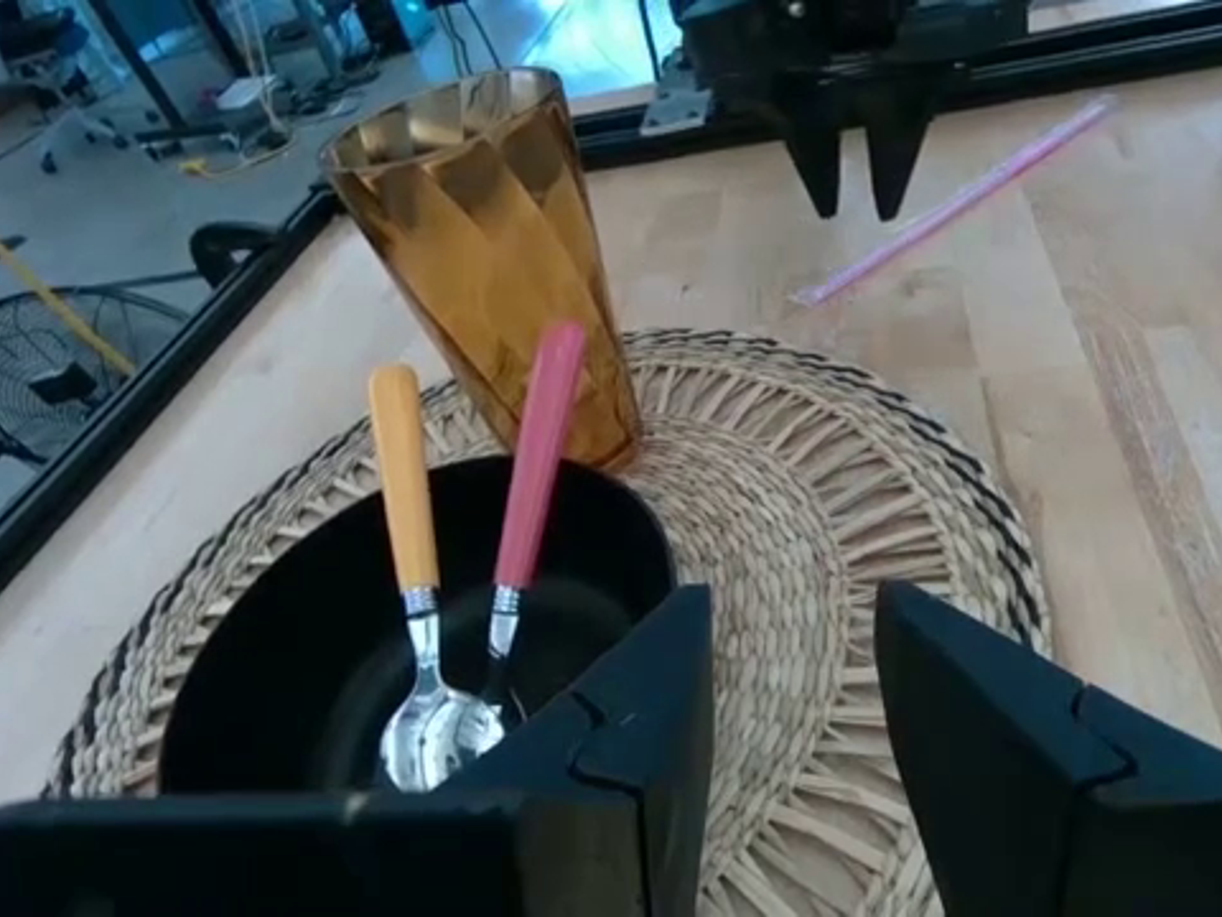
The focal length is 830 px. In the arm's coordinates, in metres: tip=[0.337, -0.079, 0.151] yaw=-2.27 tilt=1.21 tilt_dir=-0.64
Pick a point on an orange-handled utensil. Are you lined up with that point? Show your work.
Orange-handled utensil: pixel (406, 513)
Spot straight below the gripper: below the picture
Offset right in the picture ≈ -0.135 m
Offset up in the picture ≈ 0.135 m
Picture right, in the arm's axes = (cos(yaw), sin(yaw)) = (cos(-2.27), sin(-2.27)) = (-0.644, -0.765)
Picture up, in the arm's axes = (-sin(yaw), cos(yaw)) = (0.765, -0.644)
Move = offset right × picture right + offset up × picture up = -0.135 × (-0.644, -0.765) + 0.135 × (0.765, -0.644) = (0.190, 0.016) m
New position = tip + move = (0.337, -0.079) + (0.190, 0.016) = (0.527, -0.063) m
Length of the move = √(0.190² + 0.016²) = 0.191 m
Lined up (within 0.02 m)? 0.191 ≥ 0.02, so no
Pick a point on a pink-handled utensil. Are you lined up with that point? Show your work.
Pink-handled utensil: pixel (530, 459)
Spot straight below the gripper: below the picture
Offset right in the picture ≈ -0.088 m
Offset up in the picture ≈ 0.147 m
Picture right, in the arm's axes = (cos(yaw), sin(yaw)) = (cos(-2.27), sin(-2.27)) = (-0.644, -0.765)
Picture up, in the arm's axes = (-sin(yaw), cos(yaw)) = (0.765, -0.644)
Move = offset right × picture right + offset up × picture up = -0.088 × (-0.644, -0.765) + 0.147 × (0.765, -0.644) = (0.169, -0.027) m
New position = tip + move = (0.337, -0.079) + (0.169, -0.027) = (0.506, -0.106) m
Length of the move = √(0.169² + (-0.027)²) = 0.171 m
Lined up (within 0.02 m)? 0.171 ≥ 0.02, so no
